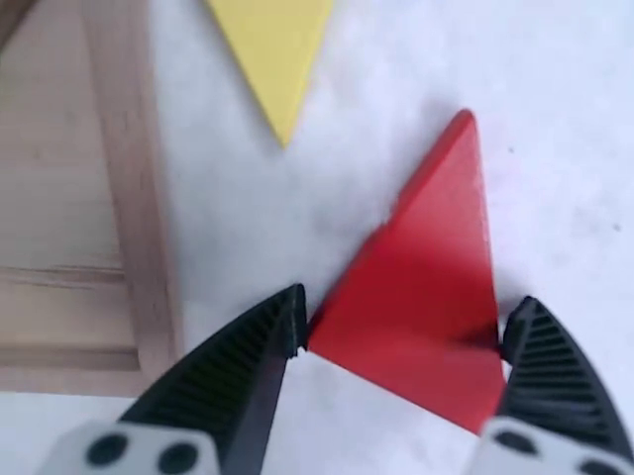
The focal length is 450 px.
| the surface at 527,138 distance from viewpoint (centimetres) | 10 |
| the surface at 389,379 distance from viewpoint (centimetres) | 12 |
| the surface at 297,363 distance from viewpoint (centimetres) | 13 |
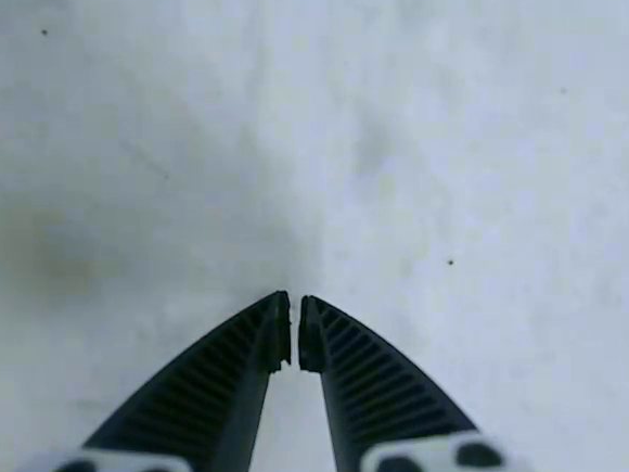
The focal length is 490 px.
| the surface at 182,244 distance from viewpoint (centimetres) | 13 |
| the surface at 8,471 distance from viewpoint (centimetres) | 16 |
| the surface at 351,22 distance from viewpoint (centimetres) | 11 |
